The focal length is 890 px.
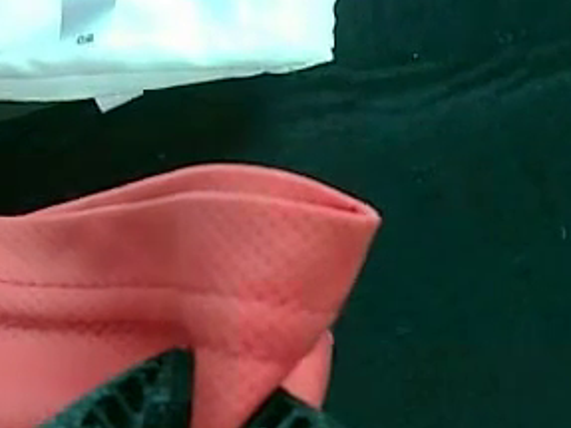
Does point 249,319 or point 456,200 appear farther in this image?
point 456,200

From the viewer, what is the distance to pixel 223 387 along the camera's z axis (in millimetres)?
125

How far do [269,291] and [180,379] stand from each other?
18mm

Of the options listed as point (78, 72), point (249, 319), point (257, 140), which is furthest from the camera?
point (257, 140)

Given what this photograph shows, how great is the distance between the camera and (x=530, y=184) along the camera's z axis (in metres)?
0.317

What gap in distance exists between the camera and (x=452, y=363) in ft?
0.956

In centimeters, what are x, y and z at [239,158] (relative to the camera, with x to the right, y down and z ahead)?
(-1.4, -1.7, 28.1)

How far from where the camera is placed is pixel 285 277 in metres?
0.127

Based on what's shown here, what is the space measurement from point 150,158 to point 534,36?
0.497 ft

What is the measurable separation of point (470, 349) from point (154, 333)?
177 millimetres

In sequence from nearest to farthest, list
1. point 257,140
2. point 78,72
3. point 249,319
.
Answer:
point 249,319 → point 78,72 → point 257,140

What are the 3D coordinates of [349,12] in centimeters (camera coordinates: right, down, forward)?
(2.1, -6.8, 30.7)

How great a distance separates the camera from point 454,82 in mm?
315

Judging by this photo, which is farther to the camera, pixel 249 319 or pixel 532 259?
pixel 532 259

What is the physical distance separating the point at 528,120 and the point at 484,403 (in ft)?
0.332

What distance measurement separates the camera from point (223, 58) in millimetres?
229

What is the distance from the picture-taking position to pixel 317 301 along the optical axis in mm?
131

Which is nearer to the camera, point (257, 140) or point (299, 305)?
point (299, 305)

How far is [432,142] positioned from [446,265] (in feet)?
0.139

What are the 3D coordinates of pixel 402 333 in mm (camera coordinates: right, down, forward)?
(38, 38, 288)

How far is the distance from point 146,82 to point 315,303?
11.5cm

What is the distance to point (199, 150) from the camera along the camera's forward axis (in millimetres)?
277

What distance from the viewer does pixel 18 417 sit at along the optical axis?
0.142 meters
